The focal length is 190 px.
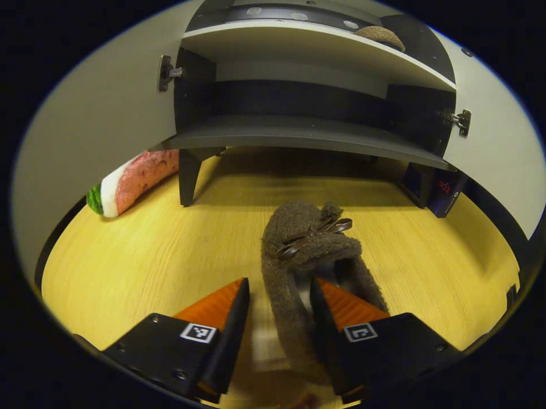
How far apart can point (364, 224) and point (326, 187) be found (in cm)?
11.6

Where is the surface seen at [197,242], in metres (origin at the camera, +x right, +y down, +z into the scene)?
(-0.098, 0.056, 0.216)

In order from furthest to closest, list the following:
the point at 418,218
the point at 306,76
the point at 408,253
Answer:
the point at 306,76 > the point at 418,218 > the point at 408,253

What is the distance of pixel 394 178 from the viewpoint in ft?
1.295

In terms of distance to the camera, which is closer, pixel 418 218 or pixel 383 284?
pixel 383 284

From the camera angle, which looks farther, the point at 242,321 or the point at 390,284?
the point at 390,284

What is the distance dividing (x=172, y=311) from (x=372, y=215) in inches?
12.72

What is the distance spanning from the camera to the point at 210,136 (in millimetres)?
186

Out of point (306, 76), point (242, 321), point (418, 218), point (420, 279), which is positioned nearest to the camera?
point (242, 321)

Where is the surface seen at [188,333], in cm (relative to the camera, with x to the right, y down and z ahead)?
(-4.0, 6.8, 5.7)

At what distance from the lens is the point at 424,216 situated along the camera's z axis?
27.5cm

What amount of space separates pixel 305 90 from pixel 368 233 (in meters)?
0.394

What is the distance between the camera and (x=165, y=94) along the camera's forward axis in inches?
5.84

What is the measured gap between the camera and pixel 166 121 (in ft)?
0.561

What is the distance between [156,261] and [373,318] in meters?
0.233

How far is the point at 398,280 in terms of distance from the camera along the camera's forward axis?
16.9 cm

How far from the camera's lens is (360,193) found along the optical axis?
0.326 meters

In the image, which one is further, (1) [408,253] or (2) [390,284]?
(1) [408,253]

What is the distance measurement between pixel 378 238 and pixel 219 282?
0.731 ft

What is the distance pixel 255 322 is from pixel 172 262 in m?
0.125

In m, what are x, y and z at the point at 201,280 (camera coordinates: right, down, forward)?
(-0.079, 0.093, 0.172)

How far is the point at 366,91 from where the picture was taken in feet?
1.146

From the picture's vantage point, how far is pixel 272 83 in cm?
34.8
